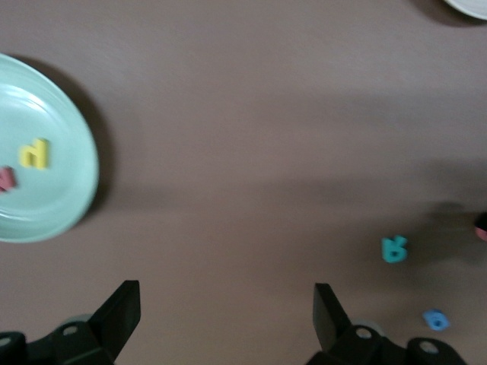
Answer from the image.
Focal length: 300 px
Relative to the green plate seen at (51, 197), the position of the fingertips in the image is lower.
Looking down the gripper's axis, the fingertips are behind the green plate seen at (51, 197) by 17.3 centimetres.
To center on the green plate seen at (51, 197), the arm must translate left.
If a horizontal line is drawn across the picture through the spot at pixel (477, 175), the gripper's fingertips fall below it.
